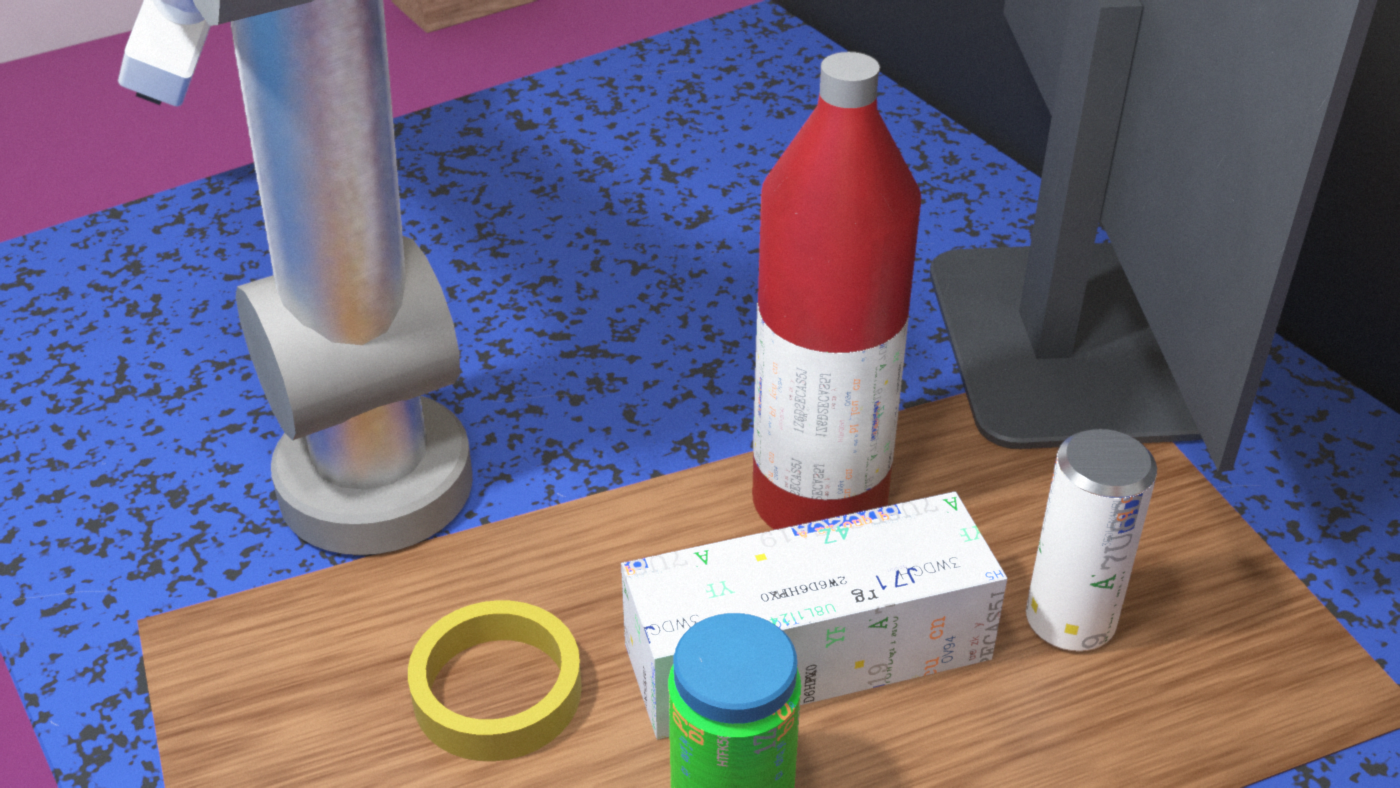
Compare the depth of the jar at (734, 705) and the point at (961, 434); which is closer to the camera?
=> the jar at (734, 705)
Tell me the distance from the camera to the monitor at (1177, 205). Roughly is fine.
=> 889 millimetres
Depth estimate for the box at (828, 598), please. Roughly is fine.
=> 852 millimetres
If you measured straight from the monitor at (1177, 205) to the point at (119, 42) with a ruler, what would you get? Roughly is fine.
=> 2328 millimetres
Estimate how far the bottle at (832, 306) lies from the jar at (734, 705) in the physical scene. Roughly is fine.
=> 232 millimetres
